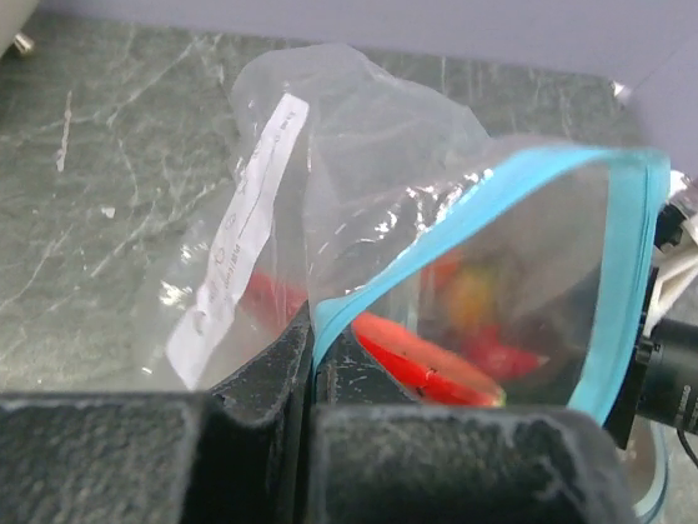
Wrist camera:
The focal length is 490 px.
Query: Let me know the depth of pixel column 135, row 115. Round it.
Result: 53 cm
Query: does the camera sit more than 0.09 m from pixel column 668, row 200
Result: yes
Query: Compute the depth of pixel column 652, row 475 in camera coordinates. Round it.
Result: 32 cm
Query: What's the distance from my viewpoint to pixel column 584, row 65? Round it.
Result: 81 cm
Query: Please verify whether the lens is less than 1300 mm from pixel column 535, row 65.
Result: yes
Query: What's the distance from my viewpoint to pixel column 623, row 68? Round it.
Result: 82 cm
